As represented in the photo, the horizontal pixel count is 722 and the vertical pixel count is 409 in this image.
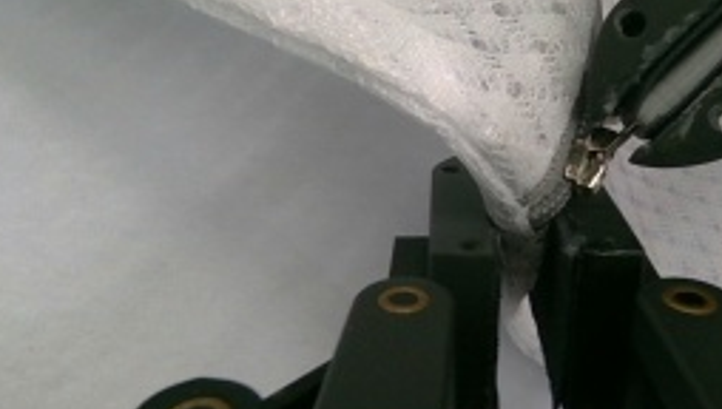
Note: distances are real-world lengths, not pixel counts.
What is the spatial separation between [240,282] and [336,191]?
2.4 centimetres

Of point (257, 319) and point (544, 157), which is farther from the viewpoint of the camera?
point (257, 319)

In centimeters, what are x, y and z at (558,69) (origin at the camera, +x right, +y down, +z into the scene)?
(2.4, -1.6, 7.2)

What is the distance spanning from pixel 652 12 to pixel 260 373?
8.4 centimetres

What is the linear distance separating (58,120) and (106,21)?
0.021 m

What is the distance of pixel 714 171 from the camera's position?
138 millimetres

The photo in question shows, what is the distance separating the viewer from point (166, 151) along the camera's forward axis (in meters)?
0.116

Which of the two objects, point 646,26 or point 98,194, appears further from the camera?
point 98,194

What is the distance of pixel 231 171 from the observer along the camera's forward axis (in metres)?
0.117

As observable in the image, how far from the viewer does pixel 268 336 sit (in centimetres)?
11.2

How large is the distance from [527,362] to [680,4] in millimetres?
71

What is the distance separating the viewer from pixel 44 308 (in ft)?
0.350

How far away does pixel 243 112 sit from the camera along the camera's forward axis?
12.0 centimetres

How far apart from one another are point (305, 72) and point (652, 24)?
2.82 inches

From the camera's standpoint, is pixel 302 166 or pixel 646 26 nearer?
pixel 646 26

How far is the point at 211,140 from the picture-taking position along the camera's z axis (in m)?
0.118

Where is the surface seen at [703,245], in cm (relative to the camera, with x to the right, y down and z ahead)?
(7.8, 1.0, 13.2)

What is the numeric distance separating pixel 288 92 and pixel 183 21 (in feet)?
0.077

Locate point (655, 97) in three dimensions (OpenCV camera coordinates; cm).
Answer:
(3.6, -1.3, 7.1)

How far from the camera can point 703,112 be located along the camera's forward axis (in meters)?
0.068

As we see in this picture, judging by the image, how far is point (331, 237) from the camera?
0.118 metres
